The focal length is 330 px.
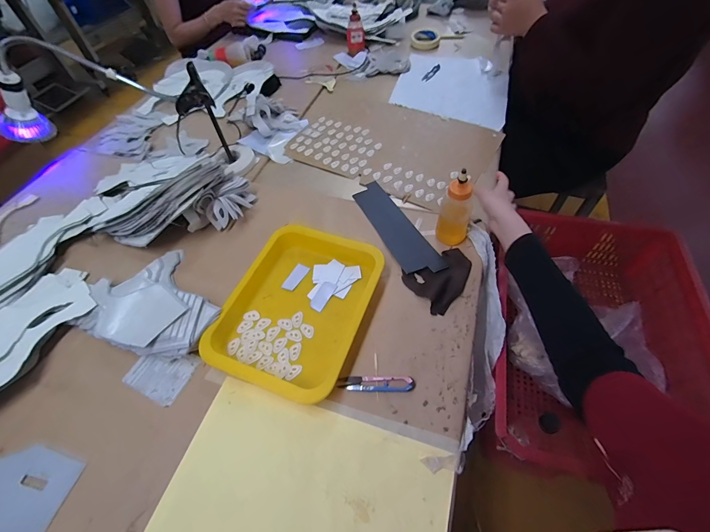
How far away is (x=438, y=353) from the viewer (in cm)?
45.4

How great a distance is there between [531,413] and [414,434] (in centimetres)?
49.0

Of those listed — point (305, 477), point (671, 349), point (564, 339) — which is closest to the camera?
point (305, 477)

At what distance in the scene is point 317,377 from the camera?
41.9 centimetres

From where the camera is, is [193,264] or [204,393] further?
[193,264]

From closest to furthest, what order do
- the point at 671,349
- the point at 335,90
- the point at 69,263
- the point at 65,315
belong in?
the point at 65,315 → the point at 69,263 → the point at 671,349 → the point at 335,90

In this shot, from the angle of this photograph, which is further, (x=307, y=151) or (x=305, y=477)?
(x=307, y=151)

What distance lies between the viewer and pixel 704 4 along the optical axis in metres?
0.60

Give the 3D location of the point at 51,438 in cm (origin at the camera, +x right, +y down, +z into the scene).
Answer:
(-38.3, 21.9, 41.1)

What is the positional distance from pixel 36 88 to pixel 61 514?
264.1cm

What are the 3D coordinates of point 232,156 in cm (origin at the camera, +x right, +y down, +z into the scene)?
(-28.4, -25.3, 75.3)

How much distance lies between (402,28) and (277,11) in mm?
496

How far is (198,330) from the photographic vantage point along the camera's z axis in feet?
1.47

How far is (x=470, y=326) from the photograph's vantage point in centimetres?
47.2

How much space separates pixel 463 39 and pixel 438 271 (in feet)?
3.23

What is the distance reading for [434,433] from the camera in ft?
1.31

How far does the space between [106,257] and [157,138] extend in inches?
16.06

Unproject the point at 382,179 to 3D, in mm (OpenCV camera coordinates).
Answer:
(61, -189, 708)

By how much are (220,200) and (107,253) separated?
22.6 cm

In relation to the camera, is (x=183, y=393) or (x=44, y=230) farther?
(x=44, y=230)

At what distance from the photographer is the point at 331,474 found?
1.240 ft

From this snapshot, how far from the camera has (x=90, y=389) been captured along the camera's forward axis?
1.456 feet

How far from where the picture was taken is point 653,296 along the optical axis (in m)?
0.85
